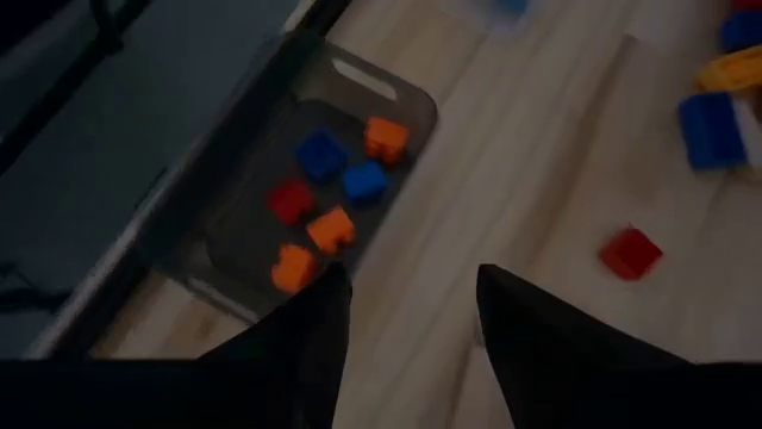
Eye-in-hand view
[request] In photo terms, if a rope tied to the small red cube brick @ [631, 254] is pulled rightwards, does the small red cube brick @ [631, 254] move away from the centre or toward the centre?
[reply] Away from the centre
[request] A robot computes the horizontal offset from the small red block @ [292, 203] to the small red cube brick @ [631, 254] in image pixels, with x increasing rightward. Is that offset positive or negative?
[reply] Positive
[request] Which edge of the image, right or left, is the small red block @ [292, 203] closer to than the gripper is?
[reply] Left
